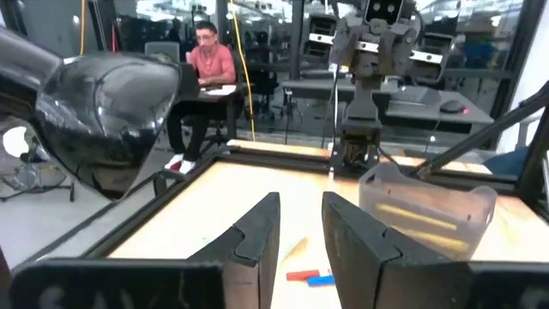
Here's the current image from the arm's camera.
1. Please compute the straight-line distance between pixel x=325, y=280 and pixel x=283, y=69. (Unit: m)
3.221 m.
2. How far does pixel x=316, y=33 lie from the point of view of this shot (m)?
0.404 m.
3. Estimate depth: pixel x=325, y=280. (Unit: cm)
37.8 cm.
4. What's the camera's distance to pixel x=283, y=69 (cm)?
335.7 cm.
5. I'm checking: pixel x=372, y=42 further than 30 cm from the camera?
Yes.
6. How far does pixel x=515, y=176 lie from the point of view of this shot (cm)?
63.9 cm.
